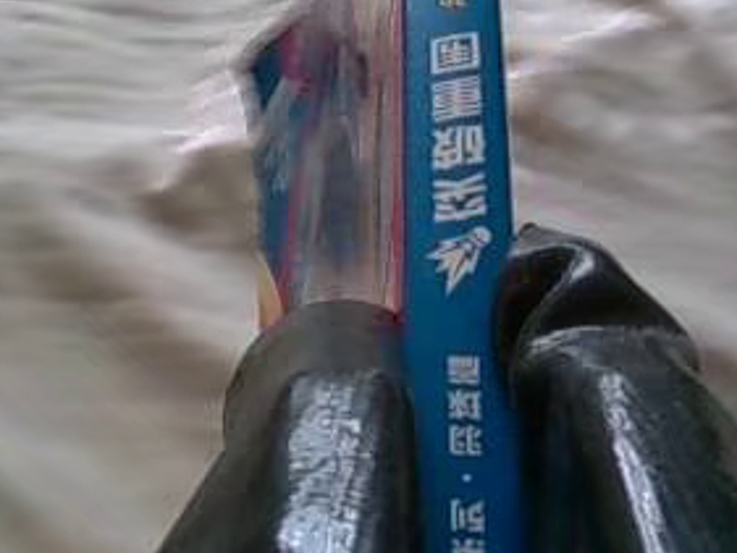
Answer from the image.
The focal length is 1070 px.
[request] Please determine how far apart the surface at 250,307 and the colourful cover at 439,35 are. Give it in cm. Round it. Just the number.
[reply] 21
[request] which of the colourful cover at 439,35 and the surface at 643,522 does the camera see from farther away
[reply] colourful cover at 439,35
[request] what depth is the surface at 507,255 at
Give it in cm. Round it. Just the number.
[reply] 9
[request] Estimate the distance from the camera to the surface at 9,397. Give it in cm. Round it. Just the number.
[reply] 30
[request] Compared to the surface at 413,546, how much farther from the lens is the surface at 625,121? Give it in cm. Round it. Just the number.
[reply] 28
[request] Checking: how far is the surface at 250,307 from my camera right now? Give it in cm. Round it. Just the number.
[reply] 31
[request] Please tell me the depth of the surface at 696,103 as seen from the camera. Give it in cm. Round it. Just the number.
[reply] 34
